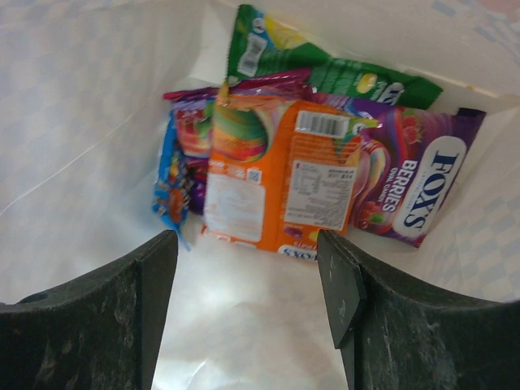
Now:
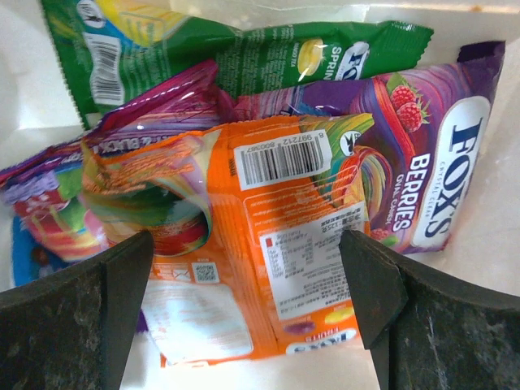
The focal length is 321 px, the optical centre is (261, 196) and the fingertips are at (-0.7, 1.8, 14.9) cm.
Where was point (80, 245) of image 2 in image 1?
[198, 146]
